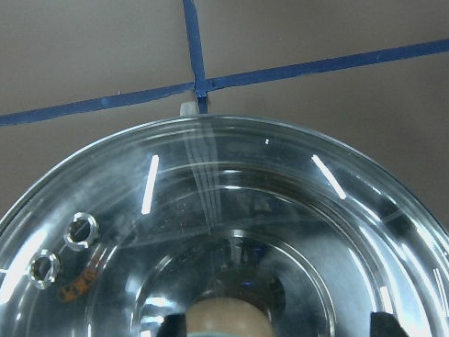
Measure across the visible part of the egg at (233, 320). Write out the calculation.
Physical span ≈ 5.2 cm
Edges: (187, 310), (273, 329)
Span in the image = sqrt((273 - 187)^2 + (329 - 310)^2) = 88 px
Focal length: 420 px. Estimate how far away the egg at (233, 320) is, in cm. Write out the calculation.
Distance from the camera = focal length * physical span / span in the image = 420 * 5.2 / 88 = 24.8 cm
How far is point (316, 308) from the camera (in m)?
0.275
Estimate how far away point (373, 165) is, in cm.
20.1
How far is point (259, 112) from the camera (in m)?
0.334
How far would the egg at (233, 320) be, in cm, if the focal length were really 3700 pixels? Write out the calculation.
Distance from the camera = focal length * physical span / span in the image = 3700 * 5.2 / 88 = 218.6 cm
